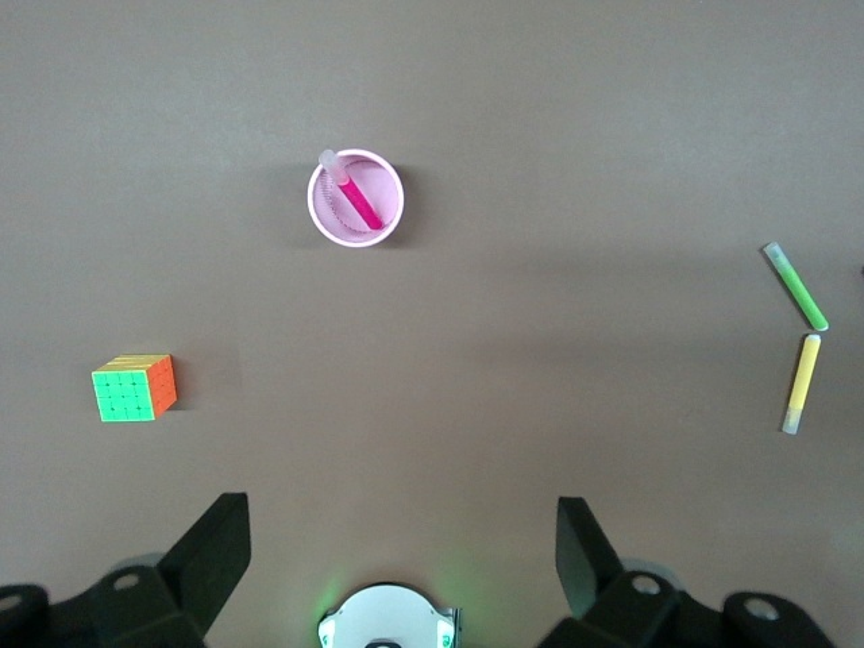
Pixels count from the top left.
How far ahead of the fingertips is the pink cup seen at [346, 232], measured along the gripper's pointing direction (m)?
0.394m
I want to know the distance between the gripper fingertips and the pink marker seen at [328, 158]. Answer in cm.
38.0cm
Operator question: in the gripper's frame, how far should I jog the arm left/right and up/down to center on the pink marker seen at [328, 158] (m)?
0.086m to the left and 0.188m up
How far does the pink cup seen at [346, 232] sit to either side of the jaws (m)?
0.084m to the left
